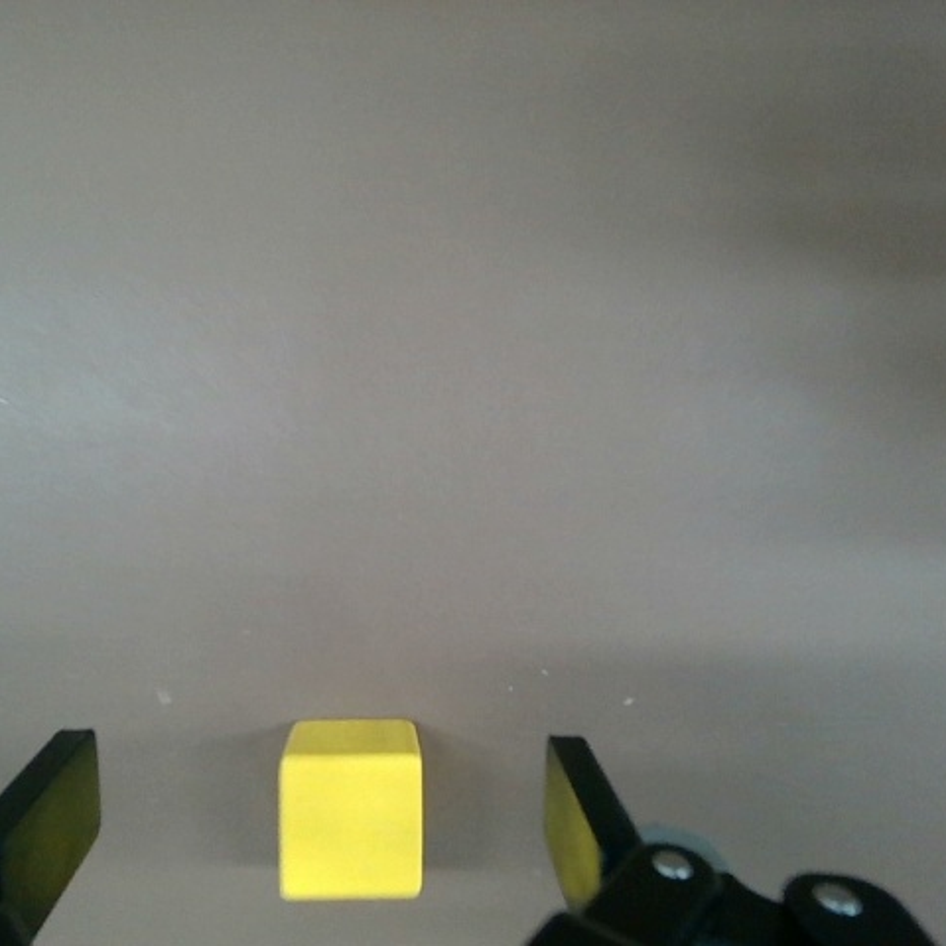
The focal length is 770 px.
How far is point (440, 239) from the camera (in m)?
0.32
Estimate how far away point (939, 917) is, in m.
0.31
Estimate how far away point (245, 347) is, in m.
0.32
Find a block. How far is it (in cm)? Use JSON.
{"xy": [349, 773], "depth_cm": 26.7}
